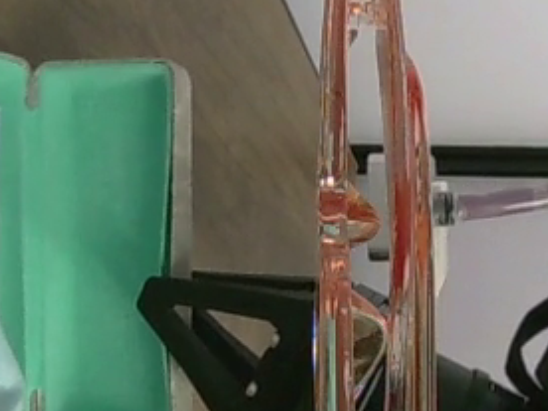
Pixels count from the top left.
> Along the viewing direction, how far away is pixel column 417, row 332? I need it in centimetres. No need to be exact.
I'd estimate 10 cm.
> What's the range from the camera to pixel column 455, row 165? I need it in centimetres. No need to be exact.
I'd say 93 cm.
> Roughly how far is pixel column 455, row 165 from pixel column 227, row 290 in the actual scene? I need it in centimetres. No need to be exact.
~68 cm
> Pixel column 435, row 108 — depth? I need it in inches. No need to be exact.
About 34 in from the camera.
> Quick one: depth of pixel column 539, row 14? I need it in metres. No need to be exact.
Estimated at 0.68 m.
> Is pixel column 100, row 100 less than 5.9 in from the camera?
No.
